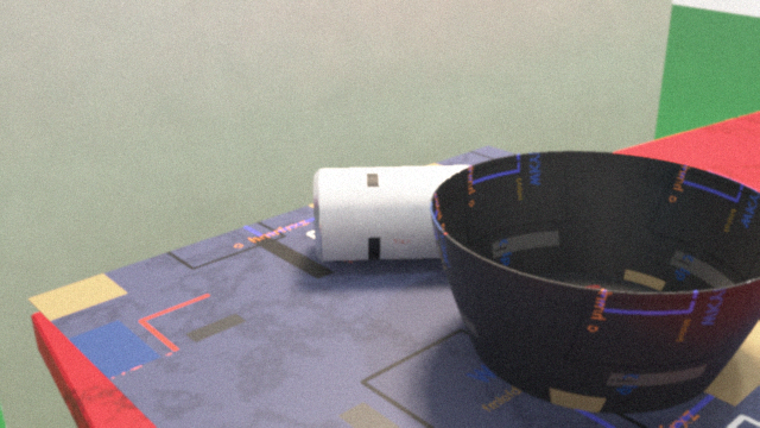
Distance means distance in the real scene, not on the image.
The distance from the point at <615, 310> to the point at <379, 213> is 214 mm.
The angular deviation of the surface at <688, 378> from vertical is 20°.
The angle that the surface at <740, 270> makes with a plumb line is 18°.
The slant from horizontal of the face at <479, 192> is 77°.
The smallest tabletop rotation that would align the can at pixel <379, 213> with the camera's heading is 88°.
